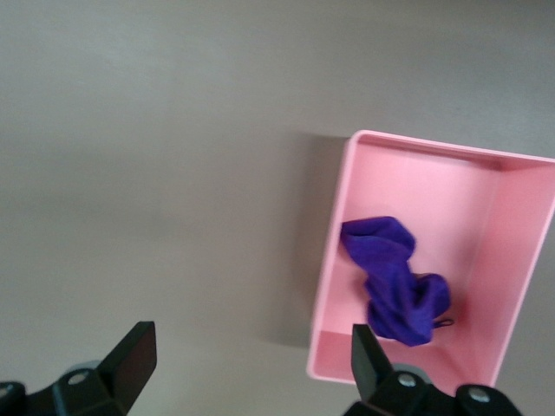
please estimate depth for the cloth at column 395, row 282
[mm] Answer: 447
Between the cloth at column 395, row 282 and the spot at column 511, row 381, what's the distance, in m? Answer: 0.301
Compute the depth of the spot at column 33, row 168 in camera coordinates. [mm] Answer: 490
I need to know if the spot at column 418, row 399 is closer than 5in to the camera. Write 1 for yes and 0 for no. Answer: 1
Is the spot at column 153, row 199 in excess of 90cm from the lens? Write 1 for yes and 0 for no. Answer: 0
